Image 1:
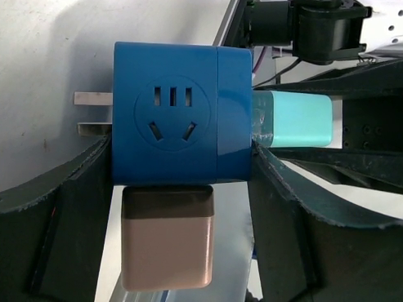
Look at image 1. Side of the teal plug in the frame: right.
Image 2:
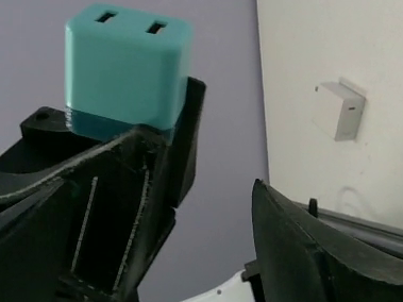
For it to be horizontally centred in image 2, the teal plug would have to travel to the right.
